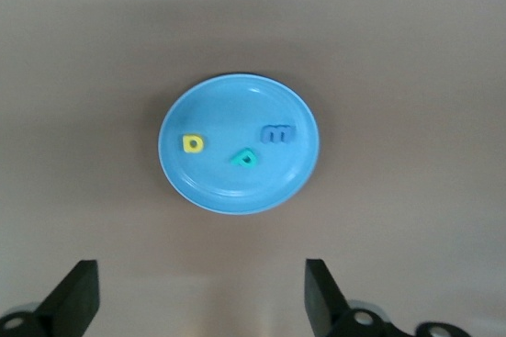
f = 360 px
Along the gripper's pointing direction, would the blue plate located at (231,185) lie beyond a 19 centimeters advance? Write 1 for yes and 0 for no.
1

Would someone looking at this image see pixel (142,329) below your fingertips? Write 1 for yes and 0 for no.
1

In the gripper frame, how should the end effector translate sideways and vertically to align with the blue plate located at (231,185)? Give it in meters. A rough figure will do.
right 0.02, then down 0.04

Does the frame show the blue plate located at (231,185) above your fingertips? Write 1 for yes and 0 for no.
1

